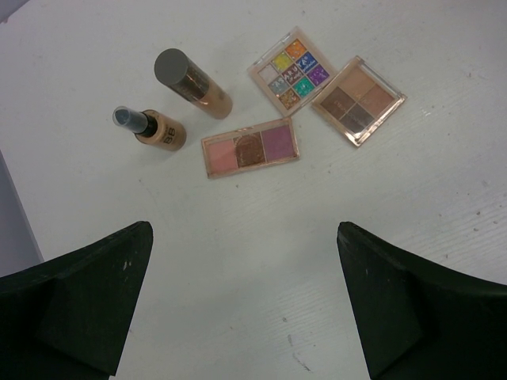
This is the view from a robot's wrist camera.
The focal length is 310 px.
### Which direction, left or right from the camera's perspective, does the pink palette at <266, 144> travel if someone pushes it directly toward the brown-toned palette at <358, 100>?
right

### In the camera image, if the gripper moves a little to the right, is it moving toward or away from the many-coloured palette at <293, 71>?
toward

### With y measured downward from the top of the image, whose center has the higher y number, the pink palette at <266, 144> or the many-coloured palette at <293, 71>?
the pink palette

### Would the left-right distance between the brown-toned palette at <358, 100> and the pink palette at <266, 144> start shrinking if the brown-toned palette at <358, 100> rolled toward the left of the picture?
yes

